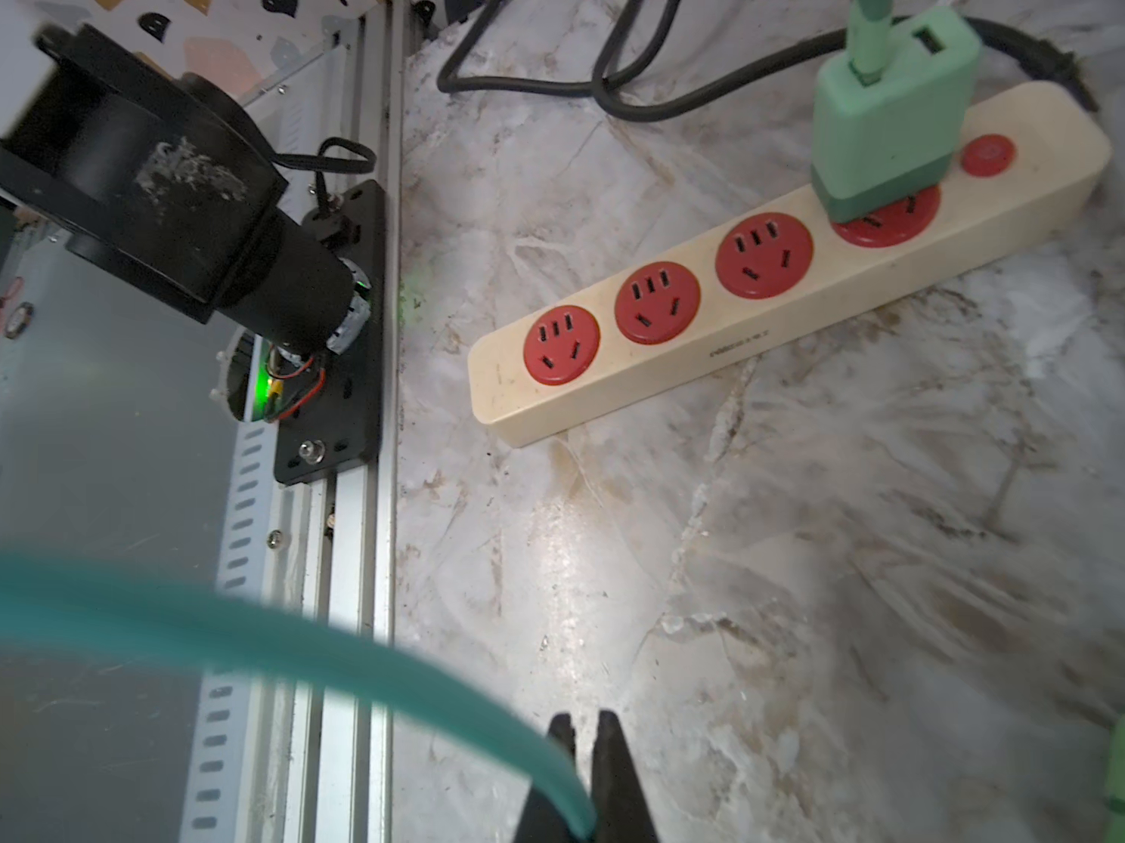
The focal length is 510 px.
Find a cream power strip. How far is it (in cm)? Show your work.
Location: (773, 275)
Edge pixels: (758, 207), (815, 329)
Span in the image = √((815 - 758)² + (329 - 207)²) = 135 px
Actual span ≈ 5.1 cm
Distance from the camera = focal length × actual span / span in the image = 510 × 5.1 / 135 = 19.3 cm
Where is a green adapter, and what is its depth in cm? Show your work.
Location: (894, 89)
Edge pixels: (815, 100), (959, 127)
Span in the image = √((959 - 815)² + (127 - 100)²) = 147 px
Actual span ≈ 4.6 cm
Distance from the camera = focal length × actual span / span in the image = 510 × 4.6 / 147 = 16.0 cm
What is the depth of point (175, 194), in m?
0.215
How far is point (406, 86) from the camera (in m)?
0.393
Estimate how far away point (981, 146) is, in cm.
18.1
